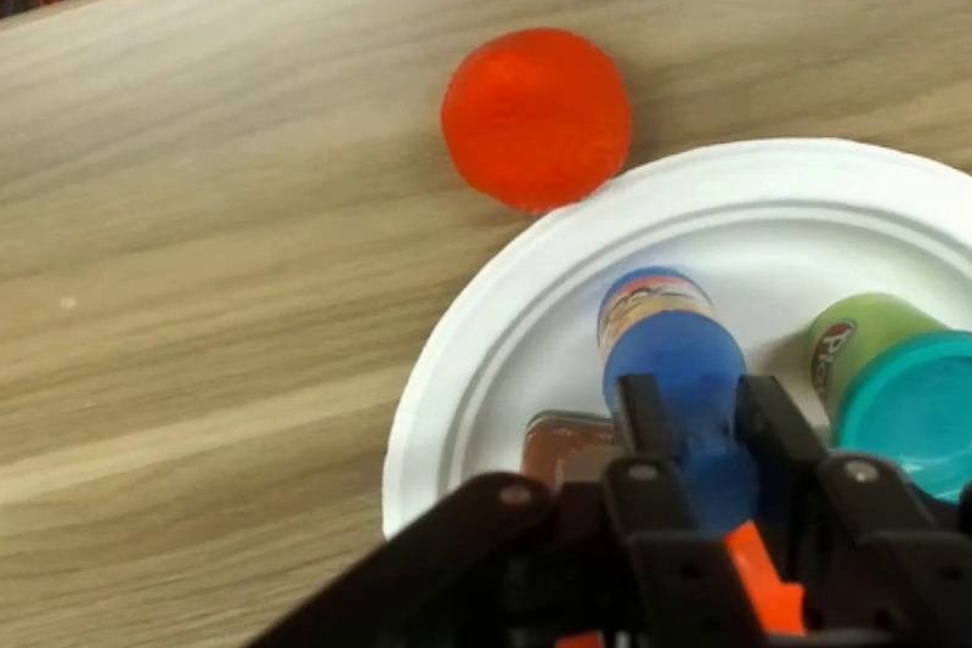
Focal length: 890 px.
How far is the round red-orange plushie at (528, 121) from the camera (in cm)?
20.8
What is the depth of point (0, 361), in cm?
26.2
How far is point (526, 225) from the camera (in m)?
0.250
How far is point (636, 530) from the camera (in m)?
0.108
